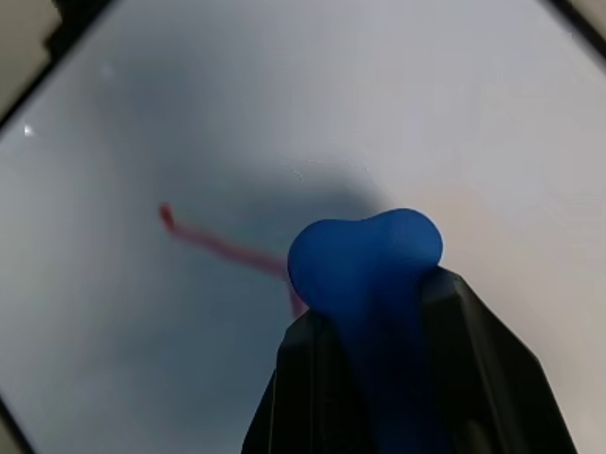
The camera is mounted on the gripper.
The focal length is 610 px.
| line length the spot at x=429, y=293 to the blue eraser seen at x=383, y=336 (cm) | 1.6 |
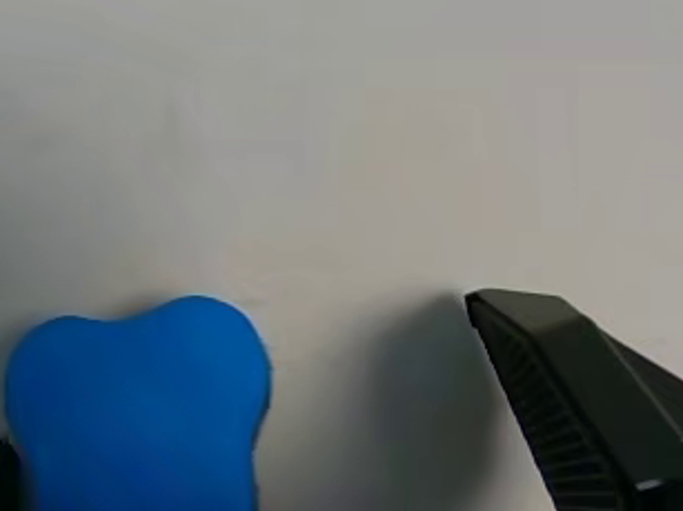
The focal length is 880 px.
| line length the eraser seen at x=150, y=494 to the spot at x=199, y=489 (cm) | 0.7 |
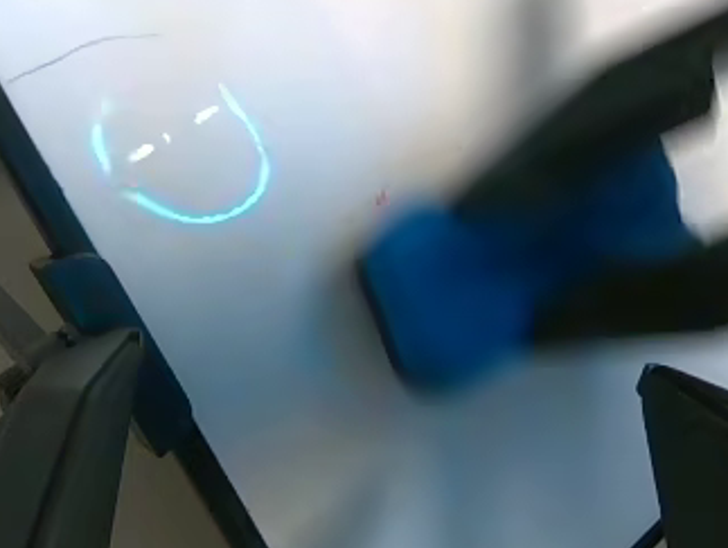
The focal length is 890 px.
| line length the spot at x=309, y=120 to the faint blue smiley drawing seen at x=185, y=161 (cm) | 2.5 |
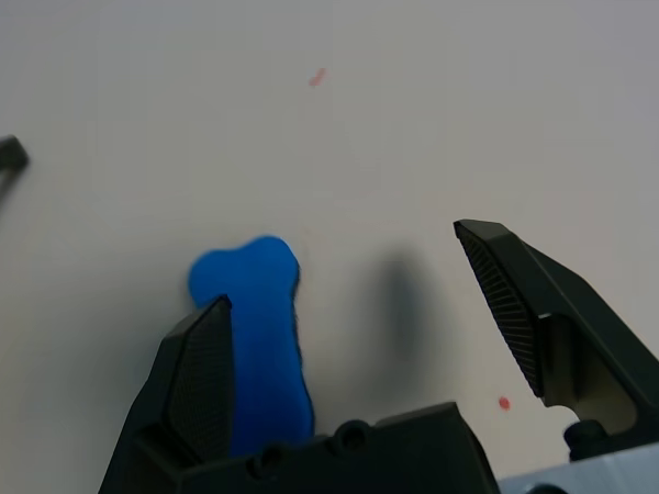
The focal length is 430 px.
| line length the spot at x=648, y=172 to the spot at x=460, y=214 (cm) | 8.8 |
